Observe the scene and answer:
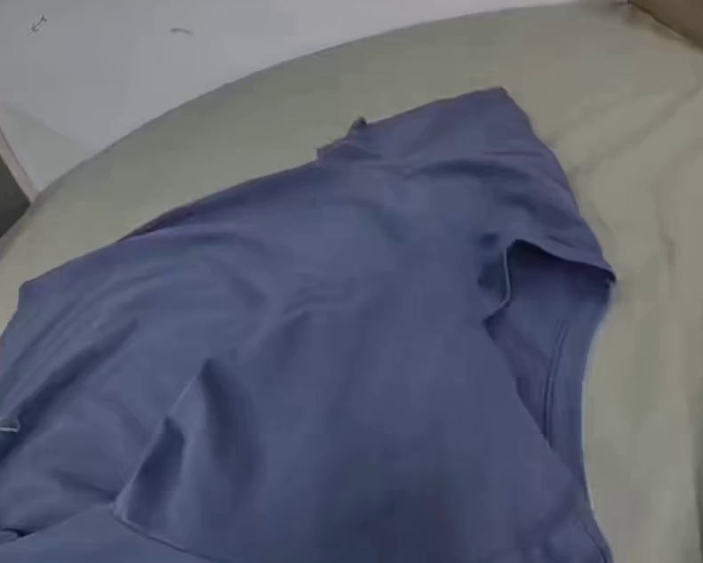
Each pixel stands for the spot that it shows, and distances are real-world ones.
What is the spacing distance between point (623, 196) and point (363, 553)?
283 millimetres

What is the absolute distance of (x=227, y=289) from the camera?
1.275ft

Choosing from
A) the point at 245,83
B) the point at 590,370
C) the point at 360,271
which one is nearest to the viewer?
the point at 590,370

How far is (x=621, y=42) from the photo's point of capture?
0.62 m

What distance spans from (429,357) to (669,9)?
82.3 centimetres

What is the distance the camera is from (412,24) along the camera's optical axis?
1019 mm

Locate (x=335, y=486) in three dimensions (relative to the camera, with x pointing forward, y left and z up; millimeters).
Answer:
(213, 10, -88)

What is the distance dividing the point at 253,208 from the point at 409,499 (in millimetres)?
333

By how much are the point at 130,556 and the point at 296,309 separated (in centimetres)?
17.3

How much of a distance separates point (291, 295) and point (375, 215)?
8.9cm

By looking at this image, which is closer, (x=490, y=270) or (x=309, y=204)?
(x=490, y=270)

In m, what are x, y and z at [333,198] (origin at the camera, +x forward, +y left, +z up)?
(0.428, 0.017, 0.068)

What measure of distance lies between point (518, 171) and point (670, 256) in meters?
0.13

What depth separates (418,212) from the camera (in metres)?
0.37

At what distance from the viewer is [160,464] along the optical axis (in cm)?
26.1

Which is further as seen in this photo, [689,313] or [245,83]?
[245,83]

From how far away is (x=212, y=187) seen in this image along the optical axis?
0.58m

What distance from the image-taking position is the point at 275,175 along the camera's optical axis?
1.596 feet

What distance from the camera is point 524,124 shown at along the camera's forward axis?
426 millimetres

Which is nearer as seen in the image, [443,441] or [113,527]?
[443,441]

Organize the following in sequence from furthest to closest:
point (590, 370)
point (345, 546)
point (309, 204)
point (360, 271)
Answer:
point (309, 204), point (360, 271), point (590, 370), point (345, 546)

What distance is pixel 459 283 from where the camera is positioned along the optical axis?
287 millimetres

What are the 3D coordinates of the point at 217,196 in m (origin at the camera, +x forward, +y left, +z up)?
(0.510, 0.136, 0.088)
